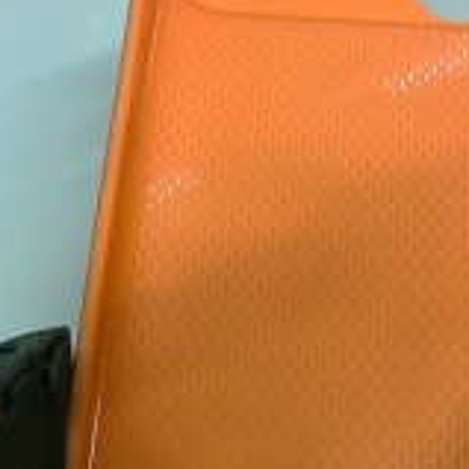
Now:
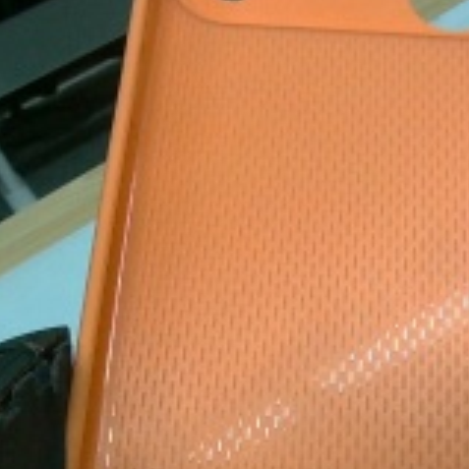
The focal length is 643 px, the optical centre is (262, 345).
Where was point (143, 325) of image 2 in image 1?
moved
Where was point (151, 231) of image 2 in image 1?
moved
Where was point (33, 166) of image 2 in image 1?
out of view
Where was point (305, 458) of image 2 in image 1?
moved
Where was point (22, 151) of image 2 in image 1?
out of view
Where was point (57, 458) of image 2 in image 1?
on the gripper
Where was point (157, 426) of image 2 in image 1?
moved
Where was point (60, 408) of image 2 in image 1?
on the gripper
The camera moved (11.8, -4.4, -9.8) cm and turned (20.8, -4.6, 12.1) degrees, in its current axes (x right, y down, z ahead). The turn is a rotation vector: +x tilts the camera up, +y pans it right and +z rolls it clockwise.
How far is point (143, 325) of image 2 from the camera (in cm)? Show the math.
Match in image 1: it moved, so can't triangulate
Estimated depth ≈ 9.8 cm
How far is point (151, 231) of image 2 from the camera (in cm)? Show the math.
Match in image 1: it moved, so can't triangulate
Estimated depth ≈ 10.2 cm
